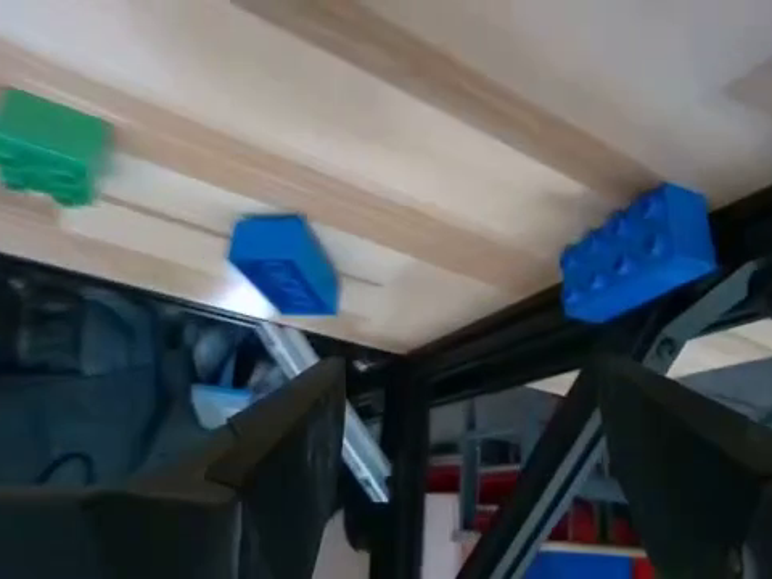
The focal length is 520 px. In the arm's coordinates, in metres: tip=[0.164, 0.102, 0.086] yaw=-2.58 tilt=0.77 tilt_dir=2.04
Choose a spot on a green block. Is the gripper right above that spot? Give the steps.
Green block: at (47, 139)
Where the gripper would land: (482, 48)
Gap right in the image ≈ -0.145 m
Gap up in the image ≈ -0.031 m
Image right, in the arm's axes = (cos(yaw), sin(yaw)) = (cos(-2.58), sin(-2.58)) = (-0.846, -0.533)
Image up, in the arm's axes = (-sin(yaw), cos(yaw)) = (0.533, -0.846)
Move = gap right · image right + gap up · image up = -0.145 · (-0.846, -0.533) + (-0.031) · (0.533, -0.846) = (0.106, 0.104) m
Target = tip + move = (0.164, 0.102) + (0.106, 0.104) = (0.270, 0.206) m
Distance to move = √(0.106² + 0.104²) = 0.148 m
Lined up (within 0.02 m)? 0.148 ≥ 0.02, so no
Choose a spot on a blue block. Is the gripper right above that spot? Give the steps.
Blue block: at (647, 251)
Where the gripper would land: (482, 48)
Gap right in the image ≈ 0.072 m
Gap up in the image ≈ -0.069 m
Image right, in the arm's axes = (cos(yaw), sin(yaw)) = (cos(-2.58), sin(-2.58)) = (-0.846, -0.533)
Image up, in the arm's axes = (-sin(yaw), cos(yaw)) = (0.533, -0.846)
Move = gap right · image right + gap up · image up = 0.072 · (-0.846, -0.533) + (-0.069) · (0.533, -0.846) = (-0.098, 0.020) m
Target = tip + move = (0.164, 0.102) + (-0.098, 0.020) = (0.066, 0.122) m
Distance to move = √((-0.098)² + 0.020²) = 0.100 m
Lined up (within 0.02 m)? 0.100 ≥ 0.02, so no
